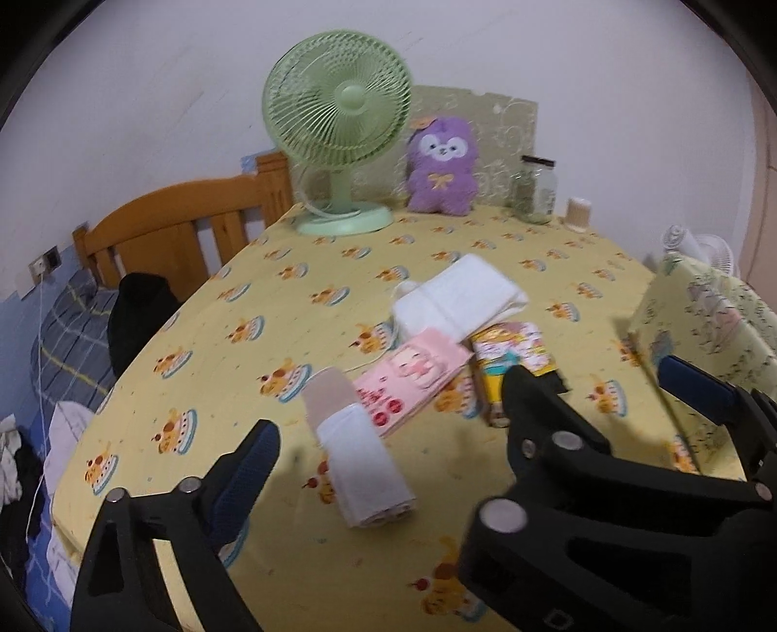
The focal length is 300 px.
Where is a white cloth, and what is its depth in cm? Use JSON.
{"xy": [470, 297], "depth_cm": 20.4}
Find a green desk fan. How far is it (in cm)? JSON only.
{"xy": [335, 99], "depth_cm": 27.7}
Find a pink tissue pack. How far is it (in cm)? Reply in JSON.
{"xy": [406, 380], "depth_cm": 17.6}
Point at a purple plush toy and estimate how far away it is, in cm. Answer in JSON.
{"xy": [443, 150], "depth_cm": 48.0}
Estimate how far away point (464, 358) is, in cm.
18.4
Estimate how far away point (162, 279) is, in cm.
58.0
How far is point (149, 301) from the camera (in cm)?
54.4
